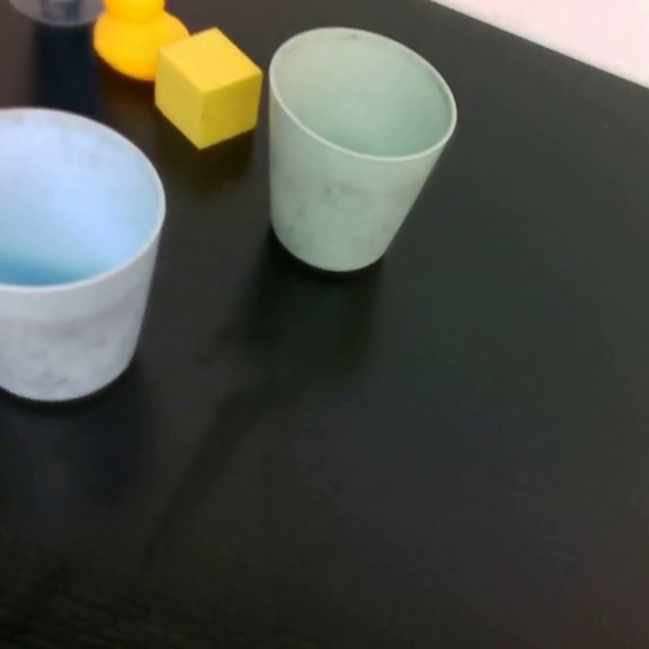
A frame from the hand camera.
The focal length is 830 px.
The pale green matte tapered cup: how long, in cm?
11
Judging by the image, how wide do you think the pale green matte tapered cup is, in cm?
7
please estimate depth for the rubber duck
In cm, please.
43
